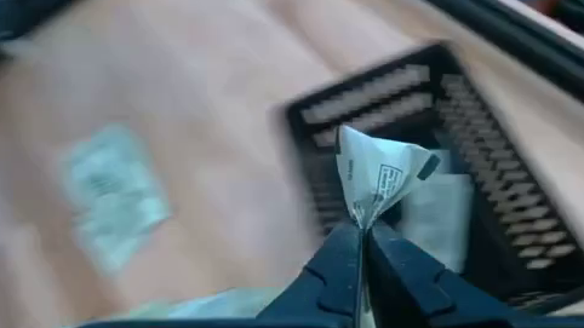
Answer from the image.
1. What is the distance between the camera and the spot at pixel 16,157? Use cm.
37.1 centimeters
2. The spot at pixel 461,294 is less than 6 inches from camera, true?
yes
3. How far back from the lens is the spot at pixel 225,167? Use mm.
298 millimeters
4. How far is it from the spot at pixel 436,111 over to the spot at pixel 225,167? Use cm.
15.5 centimeters
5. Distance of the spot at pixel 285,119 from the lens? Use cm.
23.8 centimeters
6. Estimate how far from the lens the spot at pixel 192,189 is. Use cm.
29.8 centimeters
